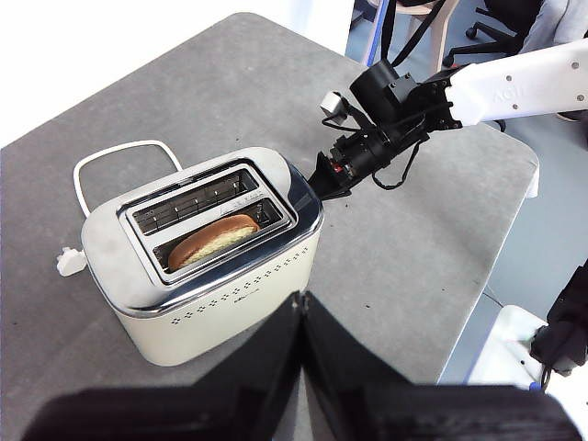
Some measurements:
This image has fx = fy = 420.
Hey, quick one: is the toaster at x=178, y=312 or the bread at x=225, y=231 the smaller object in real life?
bread
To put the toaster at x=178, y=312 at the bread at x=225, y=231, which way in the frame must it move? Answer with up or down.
up
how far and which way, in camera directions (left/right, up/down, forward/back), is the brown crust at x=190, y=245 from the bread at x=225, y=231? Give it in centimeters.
left by 3, then down by 1, then back by 1
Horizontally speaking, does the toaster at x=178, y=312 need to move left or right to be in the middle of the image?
right
